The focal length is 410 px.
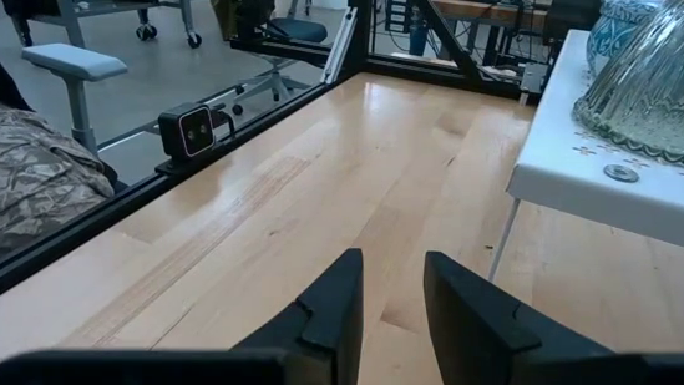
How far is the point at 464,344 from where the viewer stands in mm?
75

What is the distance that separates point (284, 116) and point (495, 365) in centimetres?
53.6

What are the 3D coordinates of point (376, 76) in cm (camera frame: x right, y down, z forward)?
(6.5, -21.3, 74.6)

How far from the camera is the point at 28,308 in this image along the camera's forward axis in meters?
0.27

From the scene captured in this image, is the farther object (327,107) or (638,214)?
(327,107)

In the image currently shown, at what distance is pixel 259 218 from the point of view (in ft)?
1.17

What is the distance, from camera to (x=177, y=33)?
4.35 metres

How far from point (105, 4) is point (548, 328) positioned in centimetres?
428.2

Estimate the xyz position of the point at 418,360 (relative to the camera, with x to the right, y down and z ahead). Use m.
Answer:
(0.046, 0.101, 0.238)

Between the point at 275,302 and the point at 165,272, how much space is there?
8.7 cm

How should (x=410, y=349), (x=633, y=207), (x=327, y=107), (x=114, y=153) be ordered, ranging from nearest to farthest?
(x=633, y=207) < (x=410, y=349) < (x=327, y=107) < (x=114, y=153)

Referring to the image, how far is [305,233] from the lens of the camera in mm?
340

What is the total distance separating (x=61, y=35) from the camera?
10.697ft

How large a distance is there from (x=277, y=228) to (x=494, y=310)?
28.6cm

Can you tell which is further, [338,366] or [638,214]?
[638,214]

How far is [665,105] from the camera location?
0.445ft

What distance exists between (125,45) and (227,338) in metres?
4.39

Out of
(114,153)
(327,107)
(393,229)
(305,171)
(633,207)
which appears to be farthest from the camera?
(114,153)

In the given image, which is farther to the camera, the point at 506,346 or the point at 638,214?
the point at 638,214

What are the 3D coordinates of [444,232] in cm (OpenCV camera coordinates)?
(8.9, 3.5, 34.7)

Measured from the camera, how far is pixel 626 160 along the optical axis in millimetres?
131

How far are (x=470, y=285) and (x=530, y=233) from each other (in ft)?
1.00

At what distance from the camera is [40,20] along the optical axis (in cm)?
309.2
